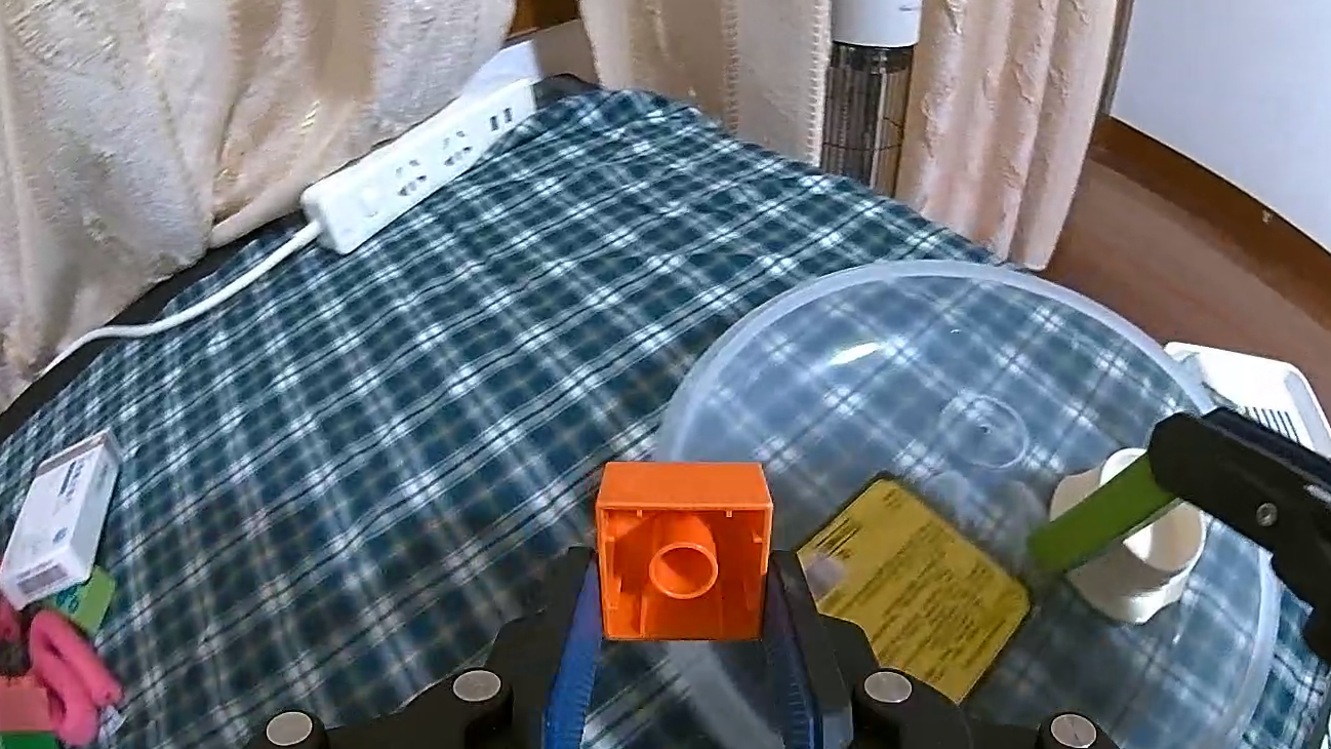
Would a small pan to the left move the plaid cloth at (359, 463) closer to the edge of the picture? no
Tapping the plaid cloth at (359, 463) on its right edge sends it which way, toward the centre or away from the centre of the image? away from the centre
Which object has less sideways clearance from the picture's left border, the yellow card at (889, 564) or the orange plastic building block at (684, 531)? the orange plastic building block
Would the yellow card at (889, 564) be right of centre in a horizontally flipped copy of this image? no
